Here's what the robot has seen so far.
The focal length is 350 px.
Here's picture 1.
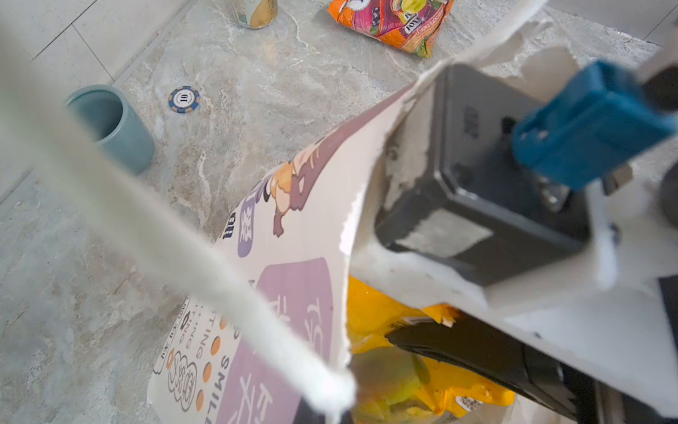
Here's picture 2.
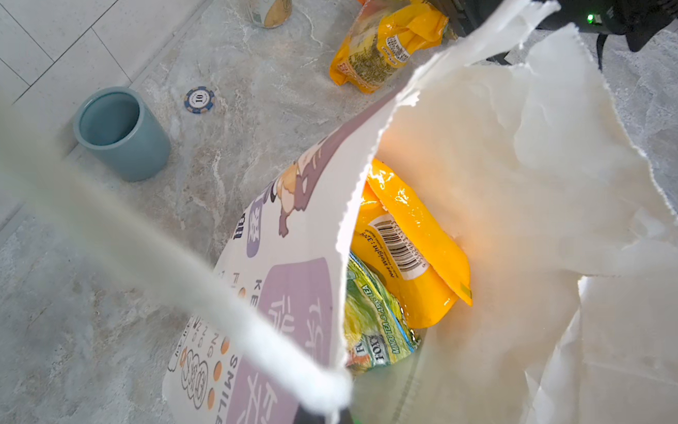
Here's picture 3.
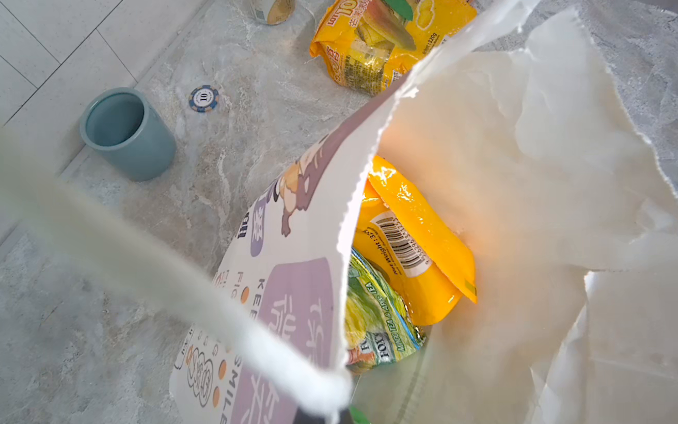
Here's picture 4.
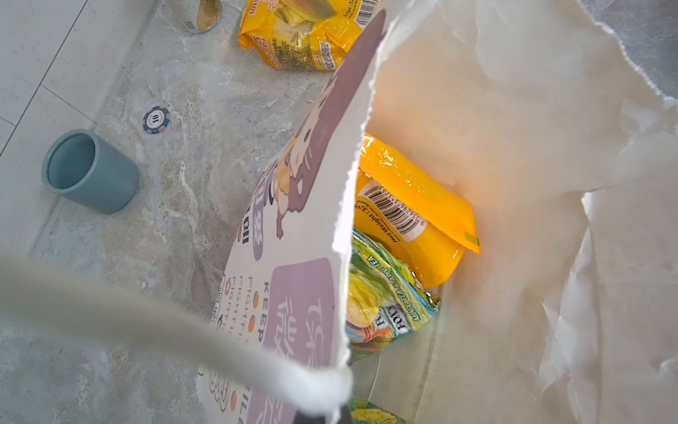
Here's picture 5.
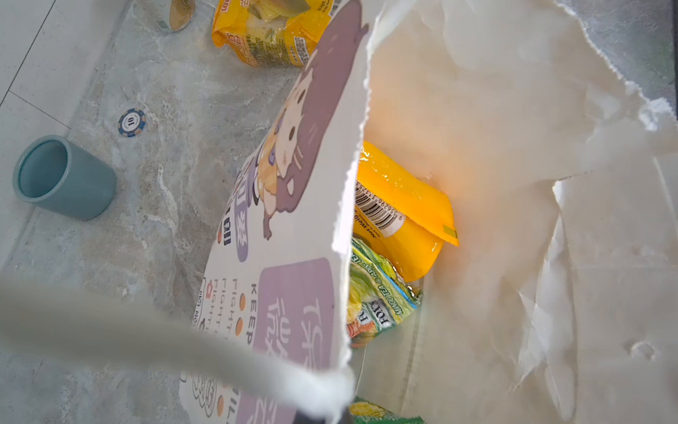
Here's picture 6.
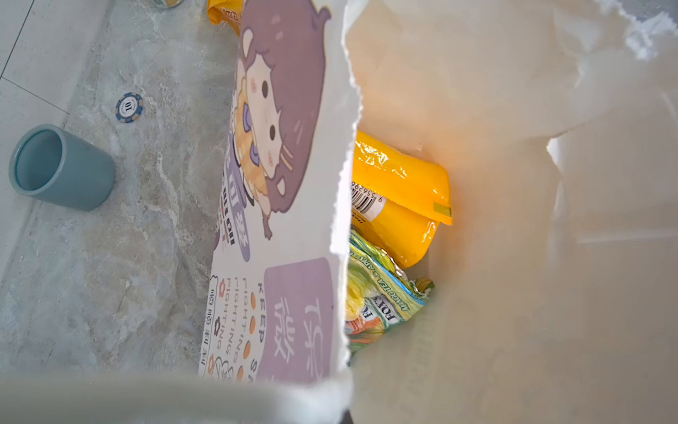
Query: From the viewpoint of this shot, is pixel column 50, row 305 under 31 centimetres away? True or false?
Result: false
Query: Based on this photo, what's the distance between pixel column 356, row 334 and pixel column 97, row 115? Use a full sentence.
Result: The real-world distance between pixel column 356, row 334 and pixel column 97, row 115 is approximately 44 centimetres.
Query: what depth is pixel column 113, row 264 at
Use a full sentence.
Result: In camera coordinates, pixel column 113, row 264 has a depth of 39 centimetres.
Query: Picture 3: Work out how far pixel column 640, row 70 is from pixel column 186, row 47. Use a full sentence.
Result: From pixel column 640, row 70 to pixel column 186, row 47 it is 62 centimetres.
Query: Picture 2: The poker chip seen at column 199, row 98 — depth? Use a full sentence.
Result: Looking through the camera, the poker chip seen at column 199, row 98 is about 46 centimetres away.
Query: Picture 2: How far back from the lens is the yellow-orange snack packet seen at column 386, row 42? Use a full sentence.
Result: In camera coordinates, the yellow-orange snack packet seen at column 386, row 42 has a depth of 39 centimetres.
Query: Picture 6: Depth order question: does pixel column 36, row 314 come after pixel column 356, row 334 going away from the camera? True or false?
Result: true
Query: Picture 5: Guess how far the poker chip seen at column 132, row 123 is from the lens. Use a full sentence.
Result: The estimated depth of the poker chip seen at column 132, row 123 from the camera is 46 centimetres.
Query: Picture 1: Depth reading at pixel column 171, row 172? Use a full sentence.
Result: The camera sees pixel column 171, row 172 at a depth of 41 centimetres.
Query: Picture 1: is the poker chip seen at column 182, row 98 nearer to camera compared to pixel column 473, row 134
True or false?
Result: false
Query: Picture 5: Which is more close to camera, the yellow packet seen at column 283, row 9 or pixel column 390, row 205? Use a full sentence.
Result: Comparing the yellow packet seen at column 283, row 9 and pixel column 390, row 205, the smaller distance from the camera belongs to pixel column 390, row 205.
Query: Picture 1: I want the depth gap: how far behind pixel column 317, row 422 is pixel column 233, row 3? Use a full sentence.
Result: The difference in camera distance, pixel column 233, row 3 minus pixel column 317, row 422, is 41 centimetres.
